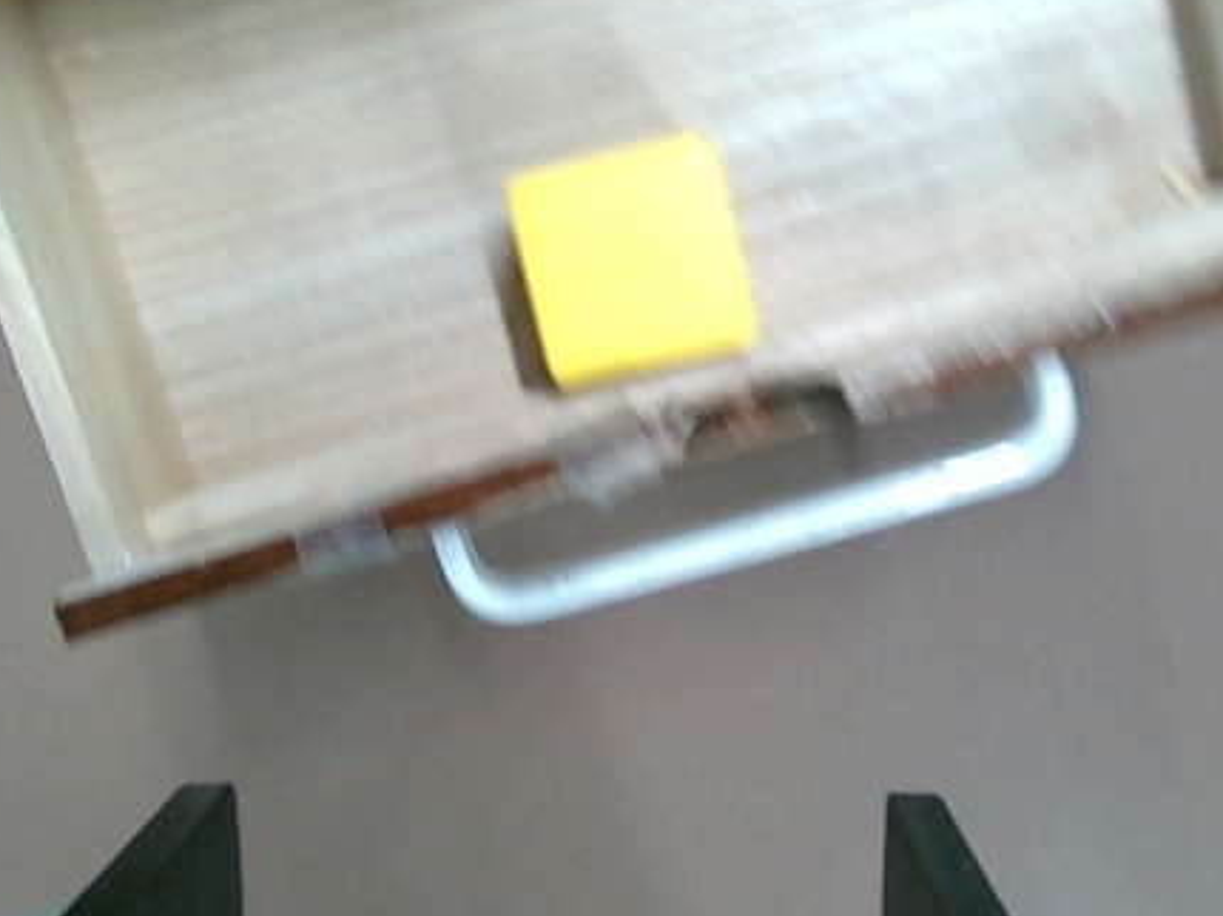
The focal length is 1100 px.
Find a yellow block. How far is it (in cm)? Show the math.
Position in the image: (627, 231)
Opposite edges: (608, 155), (658, 368)
Apparent size = √((658 - 608)² + (368 - 155)²) = 219 px
Real size ≈ 5.2 cm
Distance from the camera = focal length × real size / apparent size = 1100 × 5.2 / 219 = 26.1 cm
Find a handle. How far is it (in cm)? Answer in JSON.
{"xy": [1019, 459], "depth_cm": 28.7}
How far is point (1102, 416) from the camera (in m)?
0.430
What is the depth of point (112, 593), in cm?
25.2
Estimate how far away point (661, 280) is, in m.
0.261
